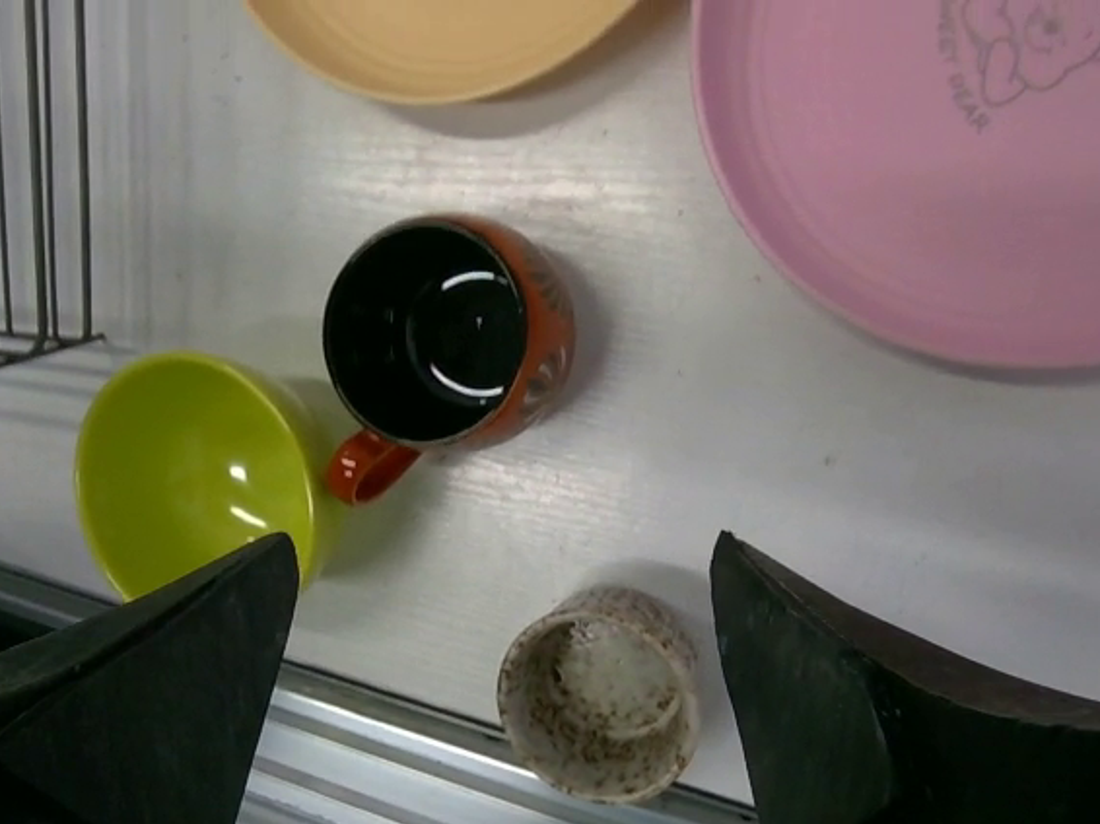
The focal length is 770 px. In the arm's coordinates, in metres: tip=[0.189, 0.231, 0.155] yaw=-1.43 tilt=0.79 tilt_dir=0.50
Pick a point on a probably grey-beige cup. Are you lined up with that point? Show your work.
Probably grey-beige cup: pixel (599, 708)
Where the gripper would land if lowered straight down: (648, 457)
Gap right in the picture ≈ -0.016 m
Gap up in the picture ≈ -0.101 m
Picture right, in the arm's axes = (cos(yaw), sin(yaw)) = (cos(-1.43), sin(-1.43)) = (0.140, -0.990)
Picture up, in the arm's axes = (-sin(yaw), cos(yaw)) = (0.990, 0.140)
Move = gap right * picture right + gap up * picture up = -0.016 * (0.140, -0.990) + (-0.101) * (0.990, 0.140) = (-0.102, 0.002) m
Target = tip + move = (0.189, 0.231) + (-0.102, 0.002) = (0.087, 0.233) m
Distance to move = sqrt((-0.102)^2 + 0.002^2) = 0.102 m
Lined up (within 0.02 m)? 0.102 >= 0.02, so no
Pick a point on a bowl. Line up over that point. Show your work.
Bowl: pixel (203, 455)
Where the gripper would land if lowered straight down: (648, 457)
Gap right in the picture ≈ -0.183 m
Gap up in the picture ≈ -0.004 m
Picture right, in the arm's axes = (cos(yaw), sin(yaw)) = (cos(-1.43), sin(-1.43)) = (0.140, -0.990)
Picture up, in the arm's axes = (-sin(yaw), cos(yaw)) = (0.990, 0.140)
Move = gap right * picture right + gap up * picture up = -0.183 * (0.140, -0.990) + (-0.004) * (0.990, 0.140) = (-0.030, 0.181) m
Target = tip + move = (0.189, 0.231) + (-0.030, 0.181) = (0.159, 0.412) m
Distance to move = sqrt((-0.030)^2 + 0.181^2) = 0.183 m
Lined up to begin with (within 0.02 m)? 0.183 >= 0.02, so no
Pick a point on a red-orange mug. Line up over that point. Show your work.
Red-orange mug: pixel (447, 311)
Where the gripper would land if lowered straight down: (648, 457)
Gap right in the picture ≈ -0.075 m
Gap up in the picture ≈ 0.054 m
Picture right, in the arm's axes = (cos(yaw), sin(yaw)) = (cos(-1.43), sin(-1.43)) = (0.140, -0.990)
Picture up, in the arm's axes = (-sin(yaw), cos(yaw)) = (0.990, 0.140)
Move = gap right * picture right + gap up * picture up = -0.075 * (0.140, -0.990) + 0.054 * (0.990, 0.140) = (0.043, 0.082) m
Target = tip + move = (0.189, 0.231) + (0.043, 0.082) = (0.232, 0.313) m
Distance to move = sqrt(0.043^2 + 0.082^2) = 0.093 m
Lined up to begin with (within 0.02 m)? 0.093 >= 0.02, so no
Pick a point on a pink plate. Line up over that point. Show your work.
Pink plate: pixel (924, 156)
Where the gripper would land if lowered straight down: (648, 457)
Gap right in the picture ≈ 0.086 m
Gap up in the picture ≈ 0.100 m
Picture right, in the arm's axes = (cos(yaw), sin(yaw)) = (cos(-1.43), sin(-1.43)) = (0.140, -0.990)
Picture up, in the arm's axes = (-sin(yaw), cos(yaw)) = (0.990, 0.140)
Move = gap right * picture right + gap up * picture up = 0.086 * (0.140, -0.990) + 0.100 * (0.990, 0.140) = (0.111, -0.071) m
Target = tip + move = (0.189, 0.231) + (0.111, -0.071) = (0.300, 0.160) m
Distance to move = sqrt(0.111^2 + (-0.071)^2) = 0.132 m
Lined up to begin with (within 0.02 m)? 0.132 >= 0.02, so no
